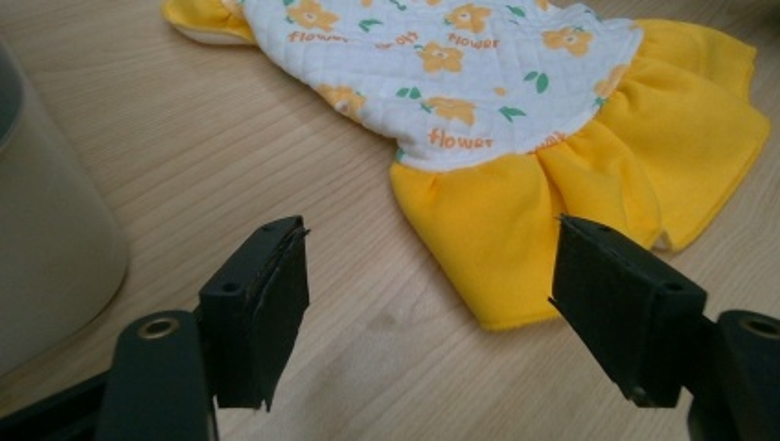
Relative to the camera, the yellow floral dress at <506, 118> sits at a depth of 7.8 inches.
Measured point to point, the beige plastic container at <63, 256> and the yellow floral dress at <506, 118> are 7.3 inches apart.
